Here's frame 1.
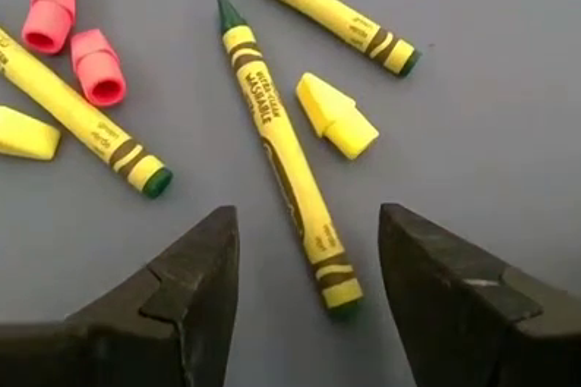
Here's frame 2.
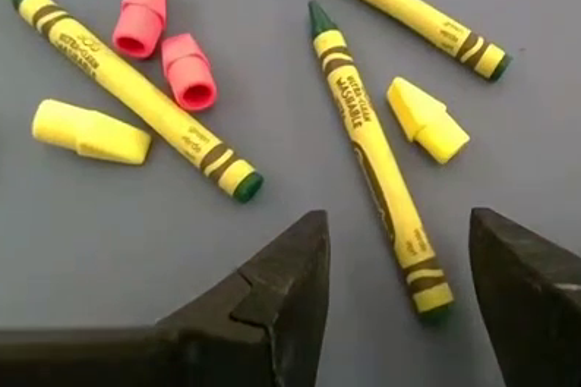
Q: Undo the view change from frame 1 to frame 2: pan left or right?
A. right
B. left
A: A
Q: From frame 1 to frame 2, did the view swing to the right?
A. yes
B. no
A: B
